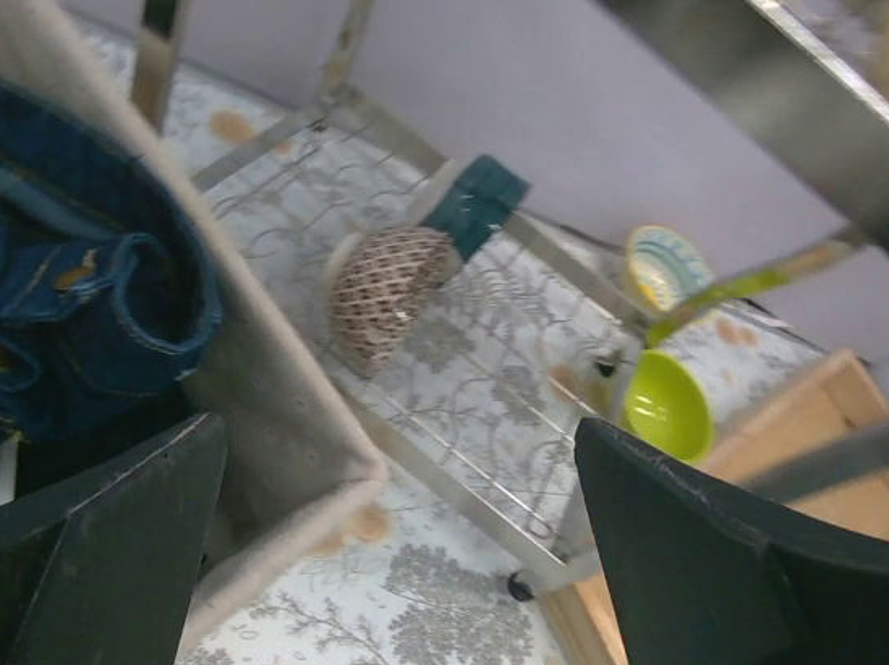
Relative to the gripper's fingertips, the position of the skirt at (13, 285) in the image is higher.
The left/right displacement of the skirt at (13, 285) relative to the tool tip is 15.7 centimetres left.
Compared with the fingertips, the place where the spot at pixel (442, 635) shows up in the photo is lower.
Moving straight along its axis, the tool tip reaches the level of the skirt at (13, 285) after 10.1 centimetres.
